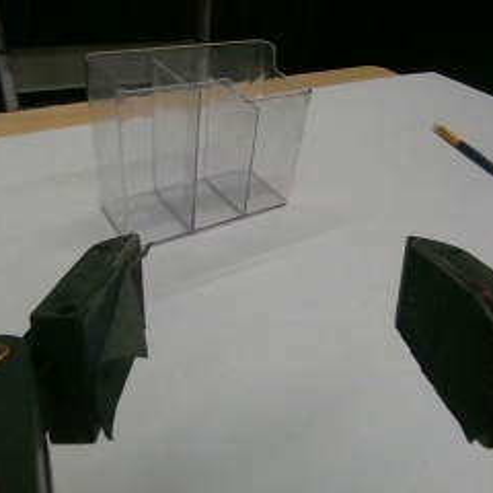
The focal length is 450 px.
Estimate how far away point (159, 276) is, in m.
0.262
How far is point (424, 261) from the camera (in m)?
0.088
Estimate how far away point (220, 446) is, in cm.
18.4
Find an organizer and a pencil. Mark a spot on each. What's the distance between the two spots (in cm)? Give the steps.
Organizer: pixel (196, 107), depth: about 23.9 cm
Pencil: pixel (444, 132), depth: about 46.2 cm
Difference across the image: about 24.6 cm
Depth difference = 46.2 - 23.9 = 22.3 cm
Total distance = sqrt(difference across the image^2 + depth difference^2) = sqrt(24.6^2 + 22.3^2) = 33.2 cm
